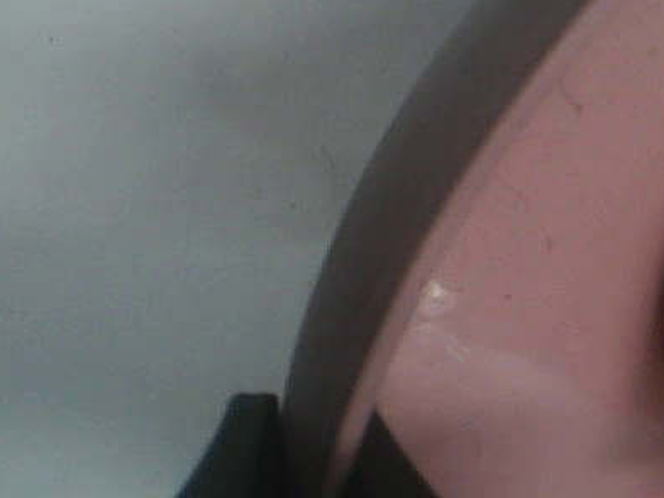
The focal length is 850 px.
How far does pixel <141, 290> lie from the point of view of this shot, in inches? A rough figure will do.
About 10 in.
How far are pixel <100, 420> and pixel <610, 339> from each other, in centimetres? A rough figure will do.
About 17 cm.
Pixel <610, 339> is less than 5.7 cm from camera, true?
Nope.
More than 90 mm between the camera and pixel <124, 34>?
Yep.
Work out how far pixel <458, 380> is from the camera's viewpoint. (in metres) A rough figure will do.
About 0.12 m.
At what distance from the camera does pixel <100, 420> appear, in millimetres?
About 261 mm.
